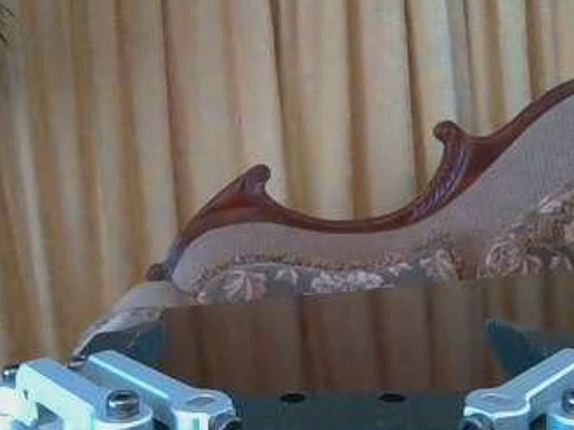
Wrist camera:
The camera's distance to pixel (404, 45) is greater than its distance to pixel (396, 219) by forty-six centimetres.
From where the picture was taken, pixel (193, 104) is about two hundred forty-eight centimetres away.
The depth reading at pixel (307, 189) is two hundred fifty-four centimetres.
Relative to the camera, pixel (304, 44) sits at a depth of two hundred forty-seven centimetres.
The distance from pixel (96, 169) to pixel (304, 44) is eighty-eight centimetres.
